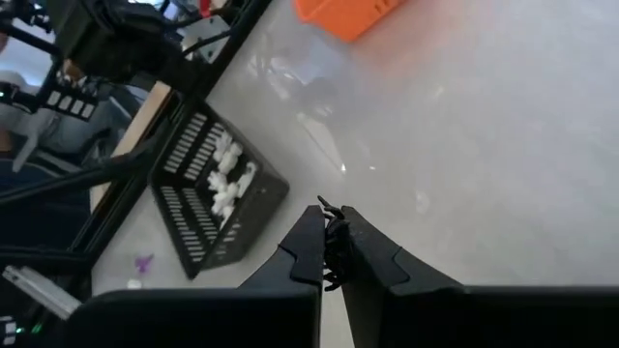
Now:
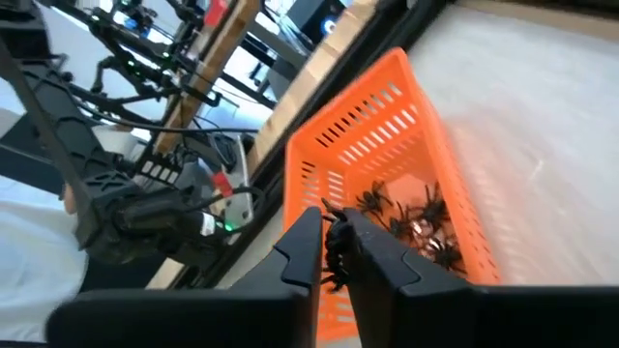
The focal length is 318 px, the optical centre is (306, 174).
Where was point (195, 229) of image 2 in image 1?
[175, 51]
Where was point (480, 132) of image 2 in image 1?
out of view
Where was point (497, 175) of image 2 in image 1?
out of view
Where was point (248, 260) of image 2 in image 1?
[228, 75]
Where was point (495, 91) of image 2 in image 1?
out of view
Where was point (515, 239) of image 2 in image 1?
out of view
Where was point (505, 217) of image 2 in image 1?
out of view
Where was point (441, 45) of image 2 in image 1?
out of view
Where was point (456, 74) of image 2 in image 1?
out of view
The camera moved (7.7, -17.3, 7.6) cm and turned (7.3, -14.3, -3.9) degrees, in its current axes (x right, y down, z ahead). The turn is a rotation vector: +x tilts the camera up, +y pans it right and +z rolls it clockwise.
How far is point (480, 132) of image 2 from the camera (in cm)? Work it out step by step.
In image 1: out of view, so can't triangulate
Depth by eye ≈ 19.5 cm
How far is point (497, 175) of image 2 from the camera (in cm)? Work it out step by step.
In image 1: out of view, so can't triangulate
Depth by eye ≈ 17.6 cm
